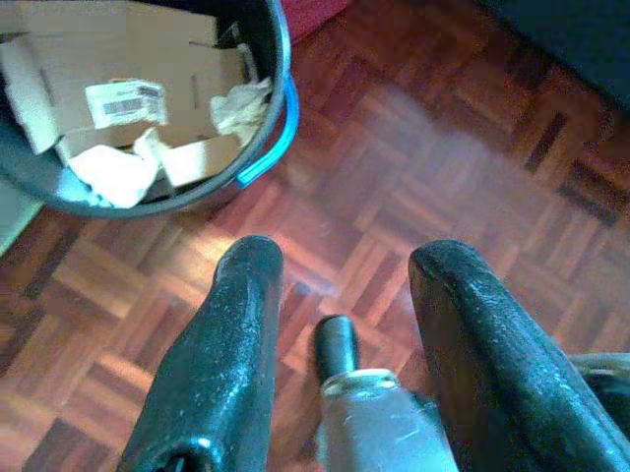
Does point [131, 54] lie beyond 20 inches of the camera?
no
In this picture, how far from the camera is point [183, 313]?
24.1 inches
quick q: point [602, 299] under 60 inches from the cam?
yes
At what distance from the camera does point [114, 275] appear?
24.3 inches
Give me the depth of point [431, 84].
27.6 inches
